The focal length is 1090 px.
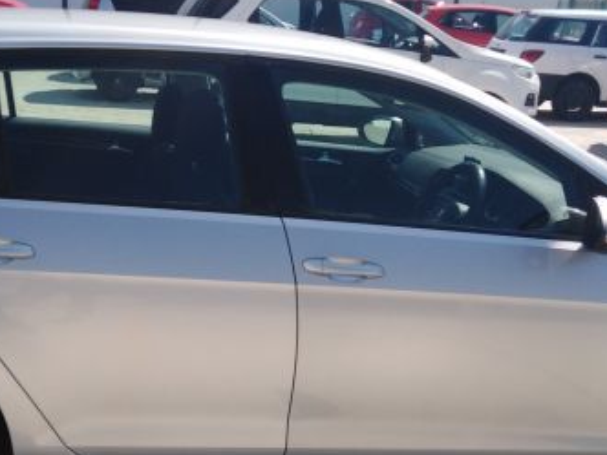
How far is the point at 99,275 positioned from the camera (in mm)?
3101

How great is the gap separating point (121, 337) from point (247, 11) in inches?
356

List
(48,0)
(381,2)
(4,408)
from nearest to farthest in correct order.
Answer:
(4,408), (381,2), (48,0)

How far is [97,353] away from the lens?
10.3ft

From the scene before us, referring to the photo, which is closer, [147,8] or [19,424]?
[19,424]

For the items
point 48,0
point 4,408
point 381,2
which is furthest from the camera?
point 48,0

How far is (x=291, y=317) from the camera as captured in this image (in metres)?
3.23

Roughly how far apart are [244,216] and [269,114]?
355 millimetres

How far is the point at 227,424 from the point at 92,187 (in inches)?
32.7

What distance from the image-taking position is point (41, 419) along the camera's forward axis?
3172mm

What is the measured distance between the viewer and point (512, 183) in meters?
3.68

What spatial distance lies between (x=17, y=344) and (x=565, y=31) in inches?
570

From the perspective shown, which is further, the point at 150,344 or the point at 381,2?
the point at 381,2

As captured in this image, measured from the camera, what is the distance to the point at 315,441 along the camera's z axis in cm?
337

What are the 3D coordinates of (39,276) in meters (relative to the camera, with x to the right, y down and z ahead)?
(-0.76, 0.14, 3.07)

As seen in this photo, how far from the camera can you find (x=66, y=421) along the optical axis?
3193 millimetres

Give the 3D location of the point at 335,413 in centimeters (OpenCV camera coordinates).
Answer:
(10, 58, 336)

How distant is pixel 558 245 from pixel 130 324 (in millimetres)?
1368

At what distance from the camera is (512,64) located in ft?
44.4

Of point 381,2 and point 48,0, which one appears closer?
point 381,2

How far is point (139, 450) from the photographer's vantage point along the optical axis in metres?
3.27

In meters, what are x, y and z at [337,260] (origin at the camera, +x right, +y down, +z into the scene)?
(0.10, 0.10, 3.27)

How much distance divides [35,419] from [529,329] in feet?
5.07
